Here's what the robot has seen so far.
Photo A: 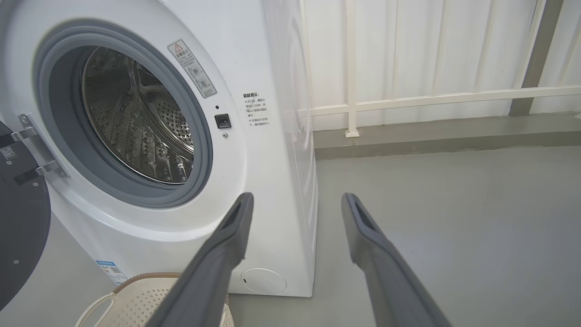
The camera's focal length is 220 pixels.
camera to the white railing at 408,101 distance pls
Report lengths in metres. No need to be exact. 1.01
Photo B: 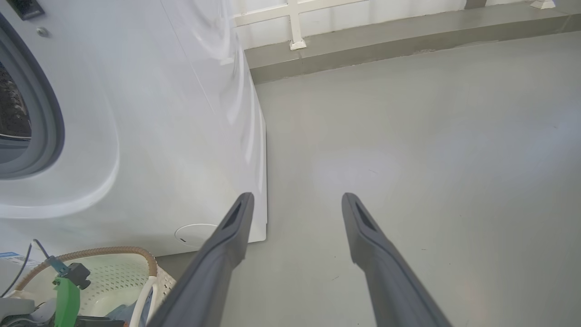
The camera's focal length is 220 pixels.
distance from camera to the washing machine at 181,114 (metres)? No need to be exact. 0.23
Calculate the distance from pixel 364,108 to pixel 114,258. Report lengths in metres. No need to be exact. 0.73
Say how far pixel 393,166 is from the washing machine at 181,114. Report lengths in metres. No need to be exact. 0.49
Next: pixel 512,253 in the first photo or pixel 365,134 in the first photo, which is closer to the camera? pixel 512,253 in the first photo
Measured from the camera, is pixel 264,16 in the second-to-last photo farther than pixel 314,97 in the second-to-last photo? no
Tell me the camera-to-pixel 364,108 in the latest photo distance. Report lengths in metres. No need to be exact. 0.72
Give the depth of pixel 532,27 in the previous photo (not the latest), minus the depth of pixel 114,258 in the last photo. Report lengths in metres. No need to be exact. 0.46
